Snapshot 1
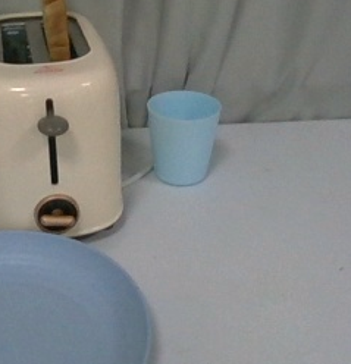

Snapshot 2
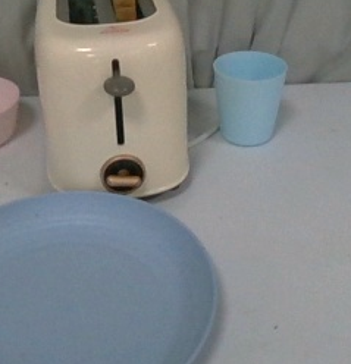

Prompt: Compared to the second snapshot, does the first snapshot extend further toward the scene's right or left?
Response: right

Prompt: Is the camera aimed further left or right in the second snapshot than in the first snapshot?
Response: left

